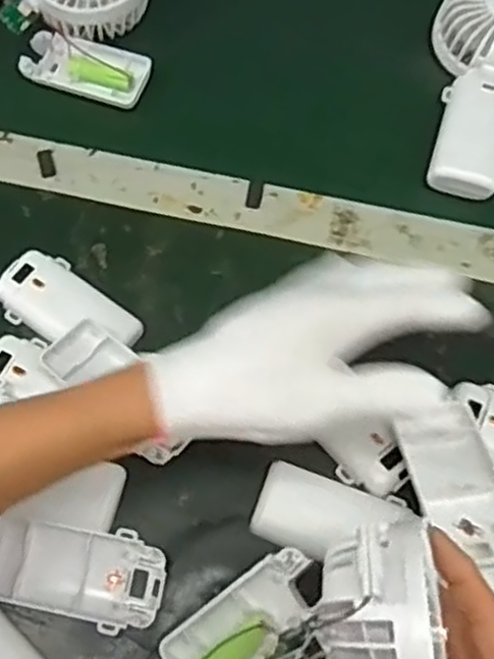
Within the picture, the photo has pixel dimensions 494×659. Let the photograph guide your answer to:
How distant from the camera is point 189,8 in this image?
798 mm

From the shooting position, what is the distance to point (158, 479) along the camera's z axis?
17.09 inches

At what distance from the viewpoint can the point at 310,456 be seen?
17.66 inches

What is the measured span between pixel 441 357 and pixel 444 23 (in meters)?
0.26

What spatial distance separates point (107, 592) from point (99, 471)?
0.215ft

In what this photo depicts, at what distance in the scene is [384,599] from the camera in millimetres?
293

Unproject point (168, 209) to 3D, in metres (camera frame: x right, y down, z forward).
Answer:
(-0.054, -0.081, 0.512)

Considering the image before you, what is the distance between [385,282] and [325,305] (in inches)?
1.39

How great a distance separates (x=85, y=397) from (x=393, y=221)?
0.27 meters

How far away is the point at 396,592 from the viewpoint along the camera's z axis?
0.962 ft

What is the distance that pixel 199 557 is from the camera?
0.42m

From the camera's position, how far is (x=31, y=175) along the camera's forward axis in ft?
1.69

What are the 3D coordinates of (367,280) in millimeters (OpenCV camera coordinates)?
(55, -23, 373)

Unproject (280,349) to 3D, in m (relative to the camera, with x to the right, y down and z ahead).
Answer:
(0.013, 0.009, 0.342)

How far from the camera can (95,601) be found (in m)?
0.41

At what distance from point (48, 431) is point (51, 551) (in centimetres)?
11.3

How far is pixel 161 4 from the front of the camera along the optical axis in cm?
79.2
